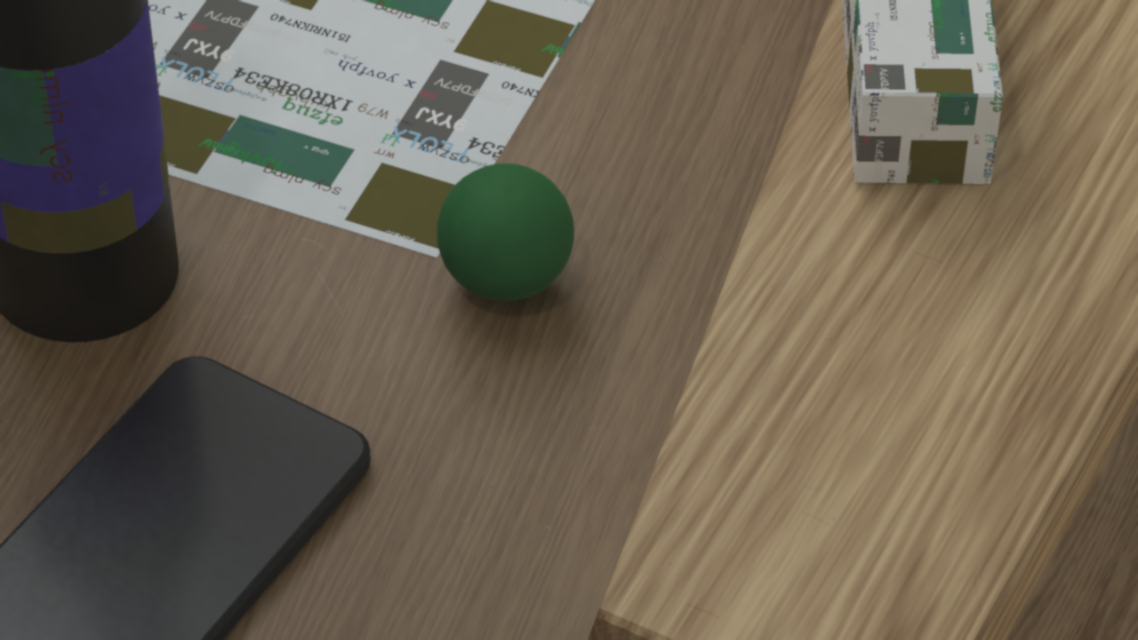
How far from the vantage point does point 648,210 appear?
106.0 cm

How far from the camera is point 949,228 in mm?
1056

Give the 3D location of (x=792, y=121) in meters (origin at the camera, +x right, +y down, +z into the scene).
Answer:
(0.074, -0.066, 1.089)

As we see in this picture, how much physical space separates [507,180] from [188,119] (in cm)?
13.4

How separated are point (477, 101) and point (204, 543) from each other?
0.682ft

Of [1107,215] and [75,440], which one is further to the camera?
[1107,215]

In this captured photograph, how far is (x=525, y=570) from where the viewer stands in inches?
37.84

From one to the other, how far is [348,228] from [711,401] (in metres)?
0.13

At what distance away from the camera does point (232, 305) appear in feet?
3.38

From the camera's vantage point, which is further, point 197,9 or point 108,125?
point 197,9

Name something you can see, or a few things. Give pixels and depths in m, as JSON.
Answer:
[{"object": "ball", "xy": [505, 232], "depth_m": 1.002}]

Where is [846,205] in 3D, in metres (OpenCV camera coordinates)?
(0.089, -0.037, 1.063)

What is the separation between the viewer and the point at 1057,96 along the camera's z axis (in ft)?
3.60

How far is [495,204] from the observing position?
39.52 inches

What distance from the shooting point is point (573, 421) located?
1.00m

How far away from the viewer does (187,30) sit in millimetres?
1116

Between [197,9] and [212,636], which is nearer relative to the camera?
[212,636]

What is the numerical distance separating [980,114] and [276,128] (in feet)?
0.75
